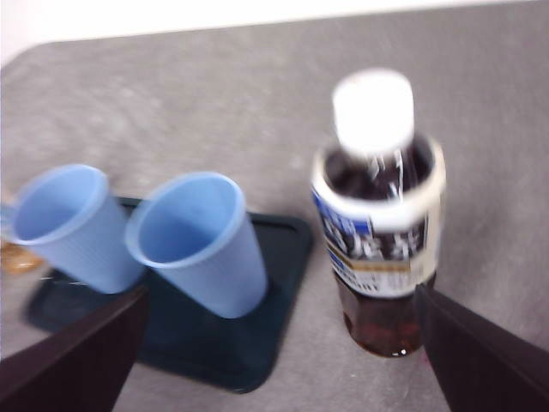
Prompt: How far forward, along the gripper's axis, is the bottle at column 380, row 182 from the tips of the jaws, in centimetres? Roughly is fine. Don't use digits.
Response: five centimetres

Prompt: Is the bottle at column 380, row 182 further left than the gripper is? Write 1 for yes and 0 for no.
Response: 0

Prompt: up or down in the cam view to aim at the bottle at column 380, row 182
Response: up

